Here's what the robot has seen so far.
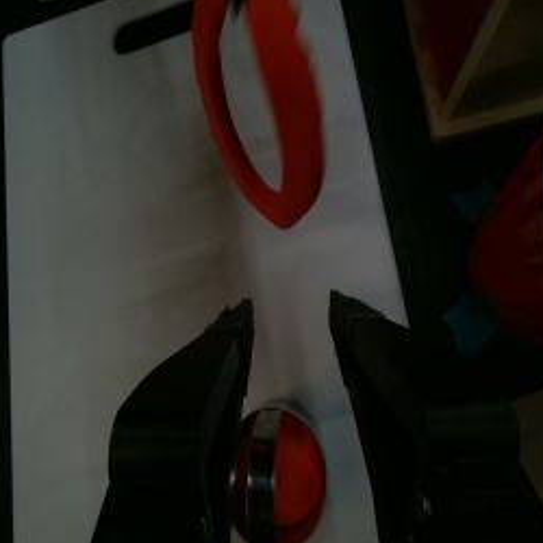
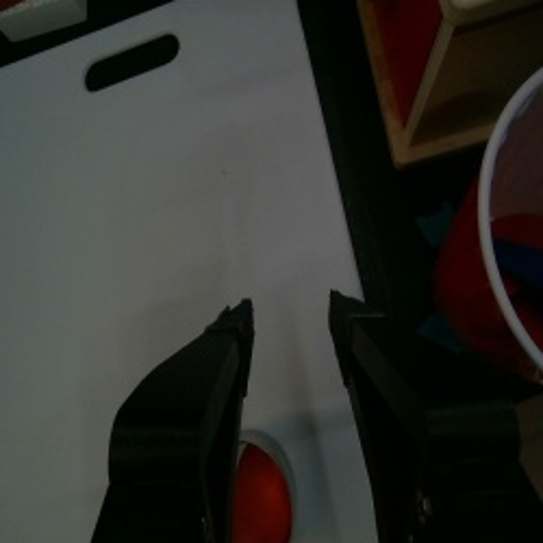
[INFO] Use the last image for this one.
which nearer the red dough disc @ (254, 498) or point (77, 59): The red dough disc @ (254, 498)
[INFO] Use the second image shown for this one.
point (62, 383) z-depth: 223mm
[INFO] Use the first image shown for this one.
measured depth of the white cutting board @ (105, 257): 234mm
